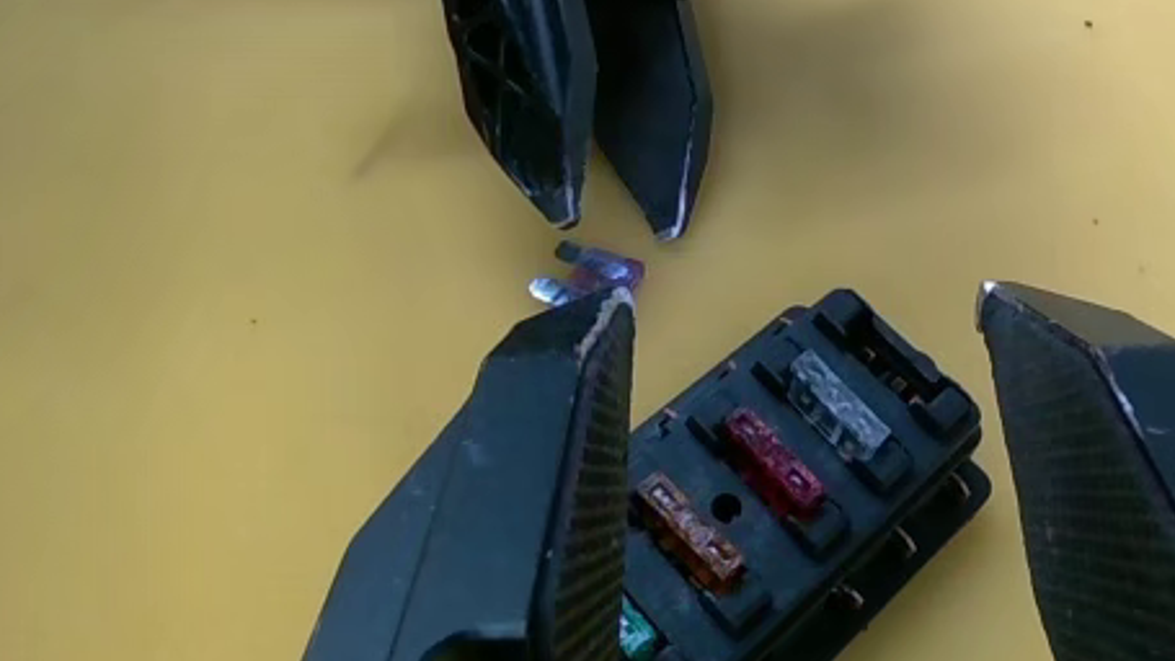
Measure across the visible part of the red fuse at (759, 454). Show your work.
Physical size ~ 2.1 cm
Opposite edges: (727, 420), (813, 512)
Size in the image = sqrt((813 - 727)**2 + (512 - 420)**2) = 126 px
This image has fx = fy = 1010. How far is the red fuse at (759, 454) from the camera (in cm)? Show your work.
Distance = focal length * physical size / size in the image = 1010 * 2.1 / 126 = 16.8 cm
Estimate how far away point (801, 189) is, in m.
0.22
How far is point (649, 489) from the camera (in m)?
0.17
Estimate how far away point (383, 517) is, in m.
0.07
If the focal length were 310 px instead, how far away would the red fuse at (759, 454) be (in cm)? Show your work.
Distance = focal length * physical size / size in the image = 310 * 2.1 / 126 = 5.2 cm
